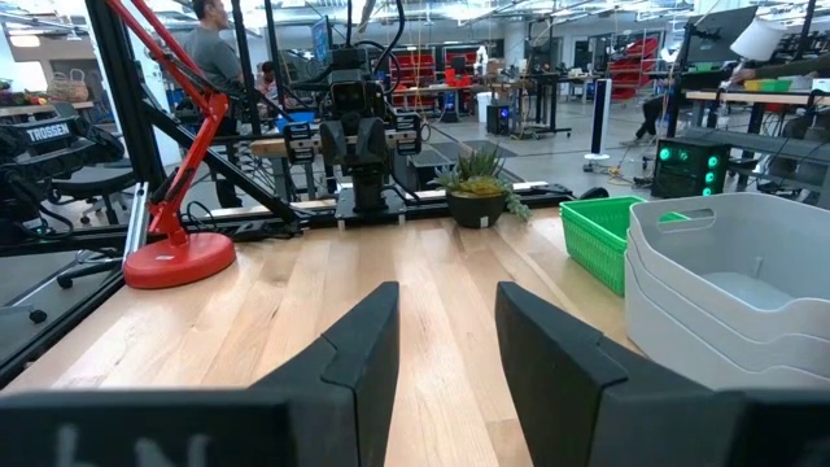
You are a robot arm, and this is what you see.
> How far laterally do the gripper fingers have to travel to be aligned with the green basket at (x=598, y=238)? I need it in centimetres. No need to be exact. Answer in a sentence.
The left/right gap between the gripper fingers and the green basket at (x=598, y=238) measures 21 centimetres right.
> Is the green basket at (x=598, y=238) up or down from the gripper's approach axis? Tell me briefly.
Move down.
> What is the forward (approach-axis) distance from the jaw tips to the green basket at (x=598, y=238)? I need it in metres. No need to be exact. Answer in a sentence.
Projected onto the approach axis, the distance from the fingertips to the green basket at (x=598, y=238) comes to 0.37 metres.
